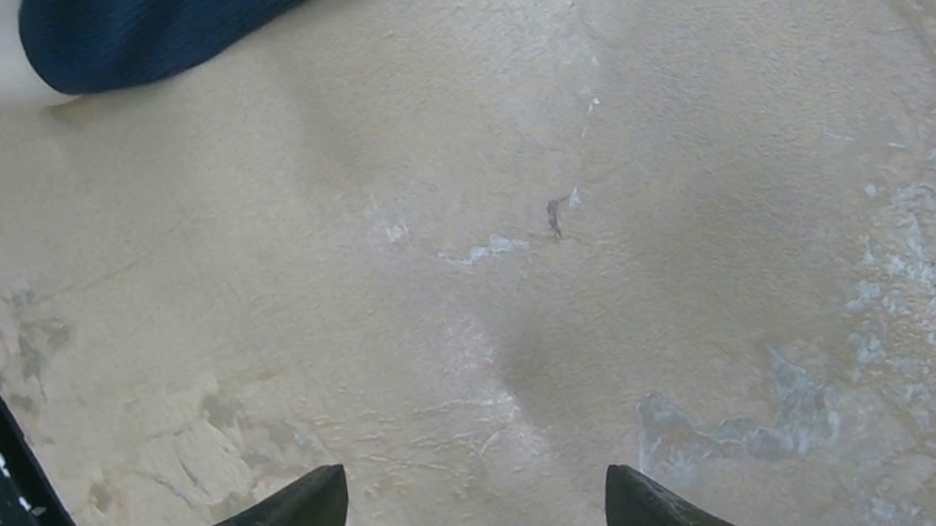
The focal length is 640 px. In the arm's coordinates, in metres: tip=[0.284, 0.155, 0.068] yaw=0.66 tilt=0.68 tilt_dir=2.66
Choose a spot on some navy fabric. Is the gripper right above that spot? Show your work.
Navy fabric: pixel (123, 21)
Where the gripper would land: (533, 409)
Offset right in the image ≈ -0.139 m
Offset up in the image ≈ 0.129 m
Image right, in the arm's axes = (cos(yaw), sin(yaw)) = (cos(0.66), sin(0.66)) = (0.790, 0.613)
Image up, in the arm's axes = (-sin(yaw), cos(yaw)) = (-0.613, 0.790)
Move = offset right × image right + offset up × image up = -0.139 × (0.790, 0.613) + 0.129 × (-0.613, 0.790) = (-0.189, 0.017) m
New position = tip + move = (0.284, 0.155) + (-0.189, 0.017) = (0.095, 0.172) m
Distance to move = √((-0.189)² + 0.017²) = 0.190 m
Lined up (within 0.02 m)? 0.190 ≥ 0.02, so no
